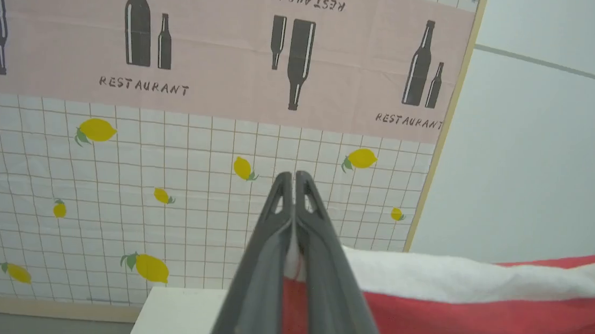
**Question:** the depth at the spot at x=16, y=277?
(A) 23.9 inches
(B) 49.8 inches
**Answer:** (A)

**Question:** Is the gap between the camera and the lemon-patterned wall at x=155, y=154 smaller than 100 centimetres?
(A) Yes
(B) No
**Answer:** (A)

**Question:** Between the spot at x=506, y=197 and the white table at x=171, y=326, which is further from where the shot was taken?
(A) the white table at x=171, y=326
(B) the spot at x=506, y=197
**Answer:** (B)

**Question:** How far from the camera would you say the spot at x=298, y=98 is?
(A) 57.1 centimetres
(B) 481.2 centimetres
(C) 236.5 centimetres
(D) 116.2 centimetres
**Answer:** (A)

